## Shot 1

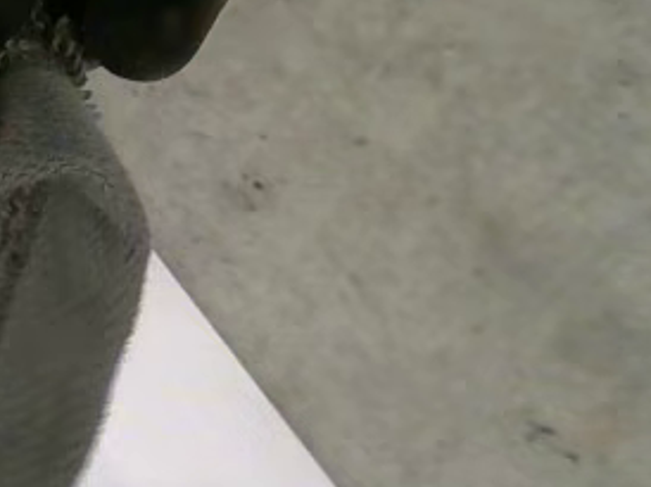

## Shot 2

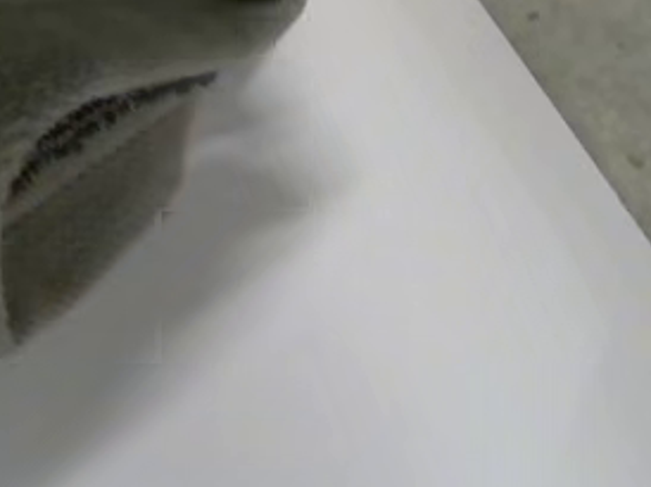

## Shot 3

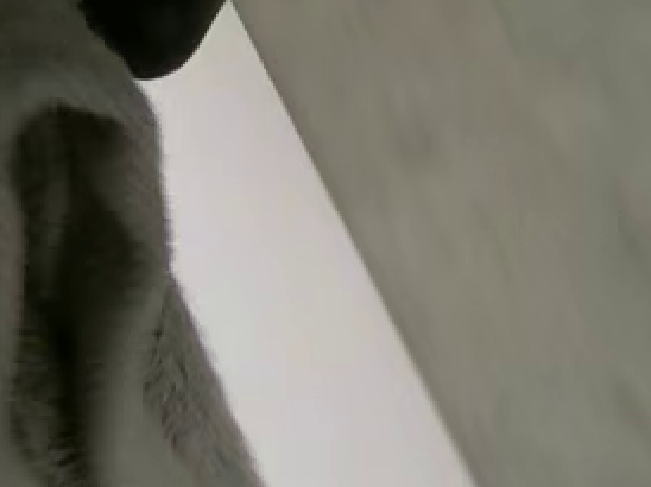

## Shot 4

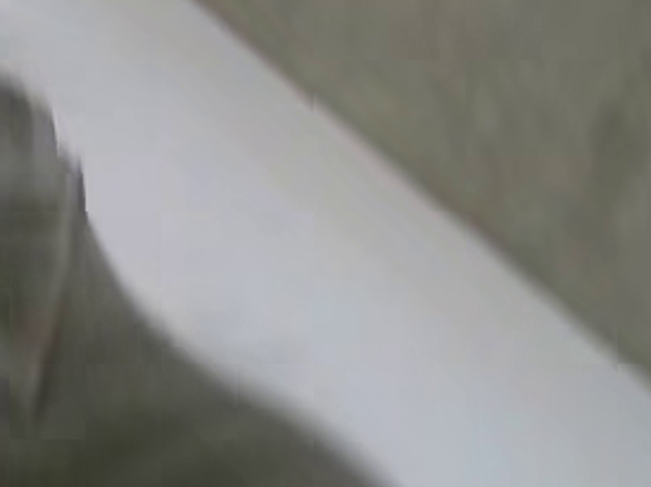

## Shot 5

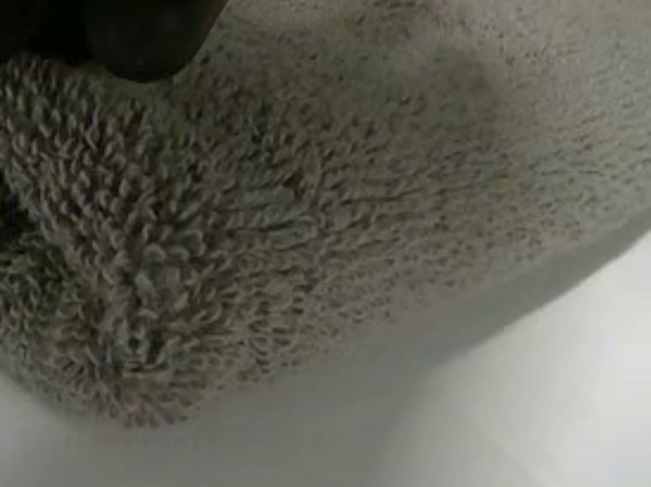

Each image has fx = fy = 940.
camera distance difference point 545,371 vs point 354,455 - 3.5 cm
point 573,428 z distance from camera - 17.4 cm
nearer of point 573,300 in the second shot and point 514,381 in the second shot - Point 514,381 in the second shot
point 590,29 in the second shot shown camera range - 53.1 cm
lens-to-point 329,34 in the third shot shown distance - 68.9 cm
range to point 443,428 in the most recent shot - 16.0 cm
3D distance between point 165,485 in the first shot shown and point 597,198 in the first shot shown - 25.8 cm
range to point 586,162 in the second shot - 52.1 cm
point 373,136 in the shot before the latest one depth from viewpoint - 72.1 cm
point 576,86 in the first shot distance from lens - 50.4 cm
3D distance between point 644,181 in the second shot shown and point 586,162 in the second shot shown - 4.2 cm
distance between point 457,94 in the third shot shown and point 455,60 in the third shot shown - 2.3 cm
